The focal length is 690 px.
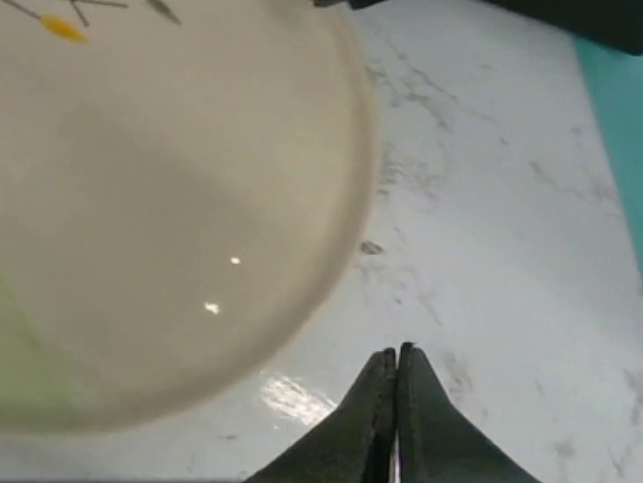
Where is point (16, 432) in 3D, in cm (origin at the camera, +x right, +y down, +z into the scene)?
(-9.5, 6.0, 22.4)

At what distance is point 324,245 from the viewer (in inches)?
10.53

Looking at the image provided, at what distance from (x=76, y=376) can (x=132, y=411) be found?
0.02m

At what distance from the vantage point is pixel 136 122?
0.840ft

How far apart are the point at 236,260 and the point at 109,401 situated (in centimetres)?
6.4

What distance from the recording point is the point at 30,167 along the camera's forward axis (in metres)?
0.24

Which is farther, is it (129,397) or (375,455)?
(129,397)

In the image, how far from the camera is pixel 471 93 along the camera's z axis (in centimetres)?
30.3

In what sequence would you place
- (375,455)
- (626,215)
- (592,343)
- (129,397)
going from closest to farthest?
(375,455), (129,397), (592,343), (626,215)

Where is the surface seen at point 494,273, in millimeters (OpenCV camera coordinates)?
(74, 13, 286)

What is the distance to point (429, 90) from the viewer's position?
0.30 metres

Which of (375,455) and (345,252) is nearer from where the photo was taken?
(375,455)

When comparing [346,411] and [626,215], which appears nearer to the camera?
[346,411]

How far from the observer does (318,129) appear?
277 mm

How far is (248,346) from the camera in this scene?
9.80 inches

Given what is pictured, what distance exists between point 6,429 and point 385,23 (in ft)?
0.69

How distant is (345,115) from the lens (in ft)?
0.93

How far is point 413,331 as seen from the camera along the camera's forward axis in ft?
0.89

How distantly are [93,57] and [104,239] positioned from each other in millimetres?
66

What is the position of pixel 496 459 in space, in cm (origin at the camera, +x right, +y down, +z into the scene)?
(2.2, 2.8, 8.4)

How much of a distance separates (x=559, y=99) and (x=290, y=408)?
19.0cm

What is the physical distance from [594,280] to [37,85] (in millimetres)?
236

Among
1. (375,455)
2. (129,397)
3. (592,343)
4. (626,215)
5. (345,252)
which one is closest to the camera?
(375,455)
